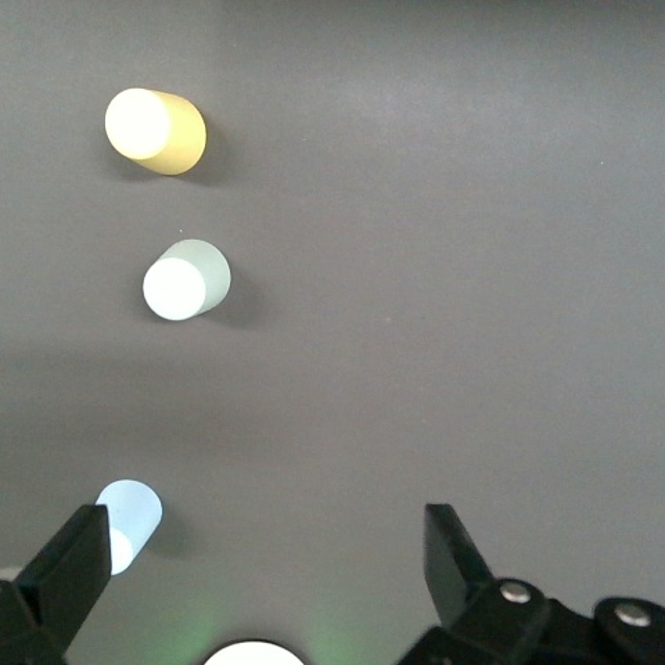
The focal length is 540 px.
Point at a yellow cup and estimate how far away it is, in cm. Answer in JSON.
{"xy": [154, 128], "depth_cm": 44.3}
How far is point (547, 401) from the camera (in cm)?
58.7
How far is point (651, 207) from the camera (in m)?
0.536
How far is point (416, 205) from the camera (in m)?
0.539
